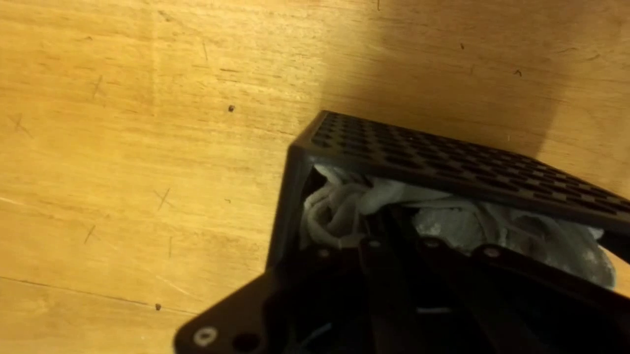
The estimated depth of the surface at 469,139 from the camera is 9.2 in.
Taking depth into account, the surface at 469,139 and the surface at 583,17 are 3.6 in apart.
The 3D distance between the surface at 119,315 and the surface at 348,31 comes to 11.0 in.
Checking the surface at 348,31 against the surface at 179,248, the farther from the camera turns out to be the surface at 179,248.
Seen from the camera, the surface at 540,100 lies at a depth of 8.8 in.
